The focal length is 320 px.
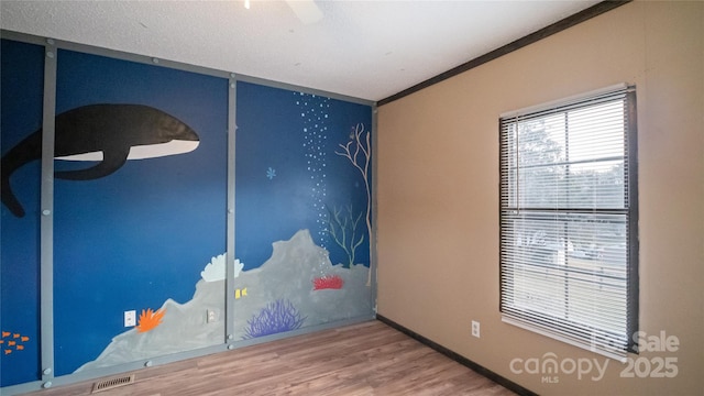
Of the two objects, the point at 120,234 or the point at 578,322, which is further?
the point at 120,234

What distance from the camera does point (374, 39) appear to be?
2273 millimetres

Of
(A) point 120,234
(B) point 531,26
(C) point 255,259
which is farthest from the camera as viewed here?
(C) point 255,259

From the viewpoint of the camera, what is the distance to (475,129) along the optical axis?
2561mm

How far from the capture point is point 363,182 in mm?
3607

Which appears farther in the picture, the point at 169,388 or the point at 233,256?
the point at 233,256

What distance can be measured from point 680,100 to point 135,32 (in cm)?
325

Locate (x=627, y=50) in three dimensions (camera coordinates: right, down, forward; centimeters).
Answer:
(150, -80, 174)

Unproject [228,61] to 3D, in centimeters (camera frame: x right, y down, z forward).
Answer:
(-104, -115, 267)

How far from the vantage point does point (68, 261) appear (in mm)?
2359

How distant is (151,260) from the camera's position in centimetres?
261

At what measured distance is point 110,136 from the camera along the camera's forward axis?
2.50m

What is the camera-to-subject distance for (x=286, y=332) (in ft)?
10.3

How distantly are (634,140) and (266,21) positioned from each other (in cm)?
225

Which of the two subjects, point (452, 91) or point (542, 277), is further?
point (452, 91)

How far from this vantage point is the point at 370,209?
366cm

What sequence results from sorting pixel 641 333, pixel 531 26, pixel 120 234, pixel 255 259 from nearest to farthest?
pixel 641 333, pixel 531 26, pixel 120 234, pixel 255 259

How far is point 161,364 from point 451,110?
322cm

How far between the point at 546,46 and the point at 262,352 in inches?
127

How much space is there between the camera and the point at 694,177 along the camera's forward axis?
1.51 m

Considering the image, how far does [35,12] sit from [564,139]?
3.39 meters

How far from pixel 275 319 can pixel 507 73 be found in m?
2.91

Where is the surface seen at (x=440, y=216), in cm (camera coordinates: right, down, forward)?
(80, 16, 289)
